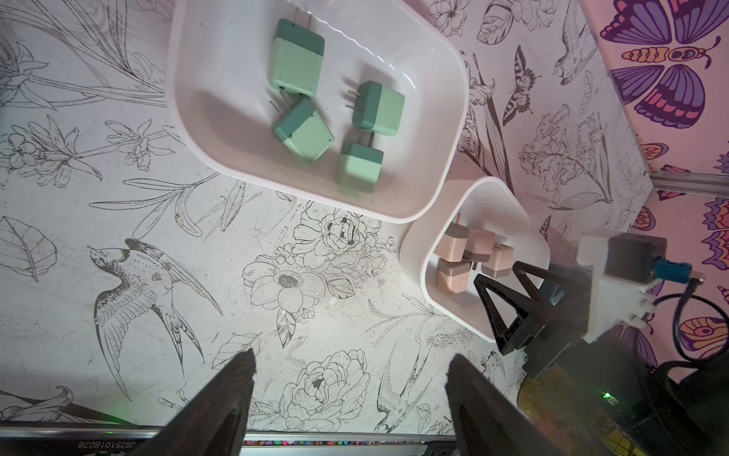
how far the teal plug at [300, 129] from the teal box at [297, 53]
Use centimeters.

5.7 cm

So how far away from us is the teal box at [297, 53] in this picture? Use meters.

0.216 m

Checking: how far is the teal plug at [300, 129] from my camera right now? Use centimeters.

23.3 cm

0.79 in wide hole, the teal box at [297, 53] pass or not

nope

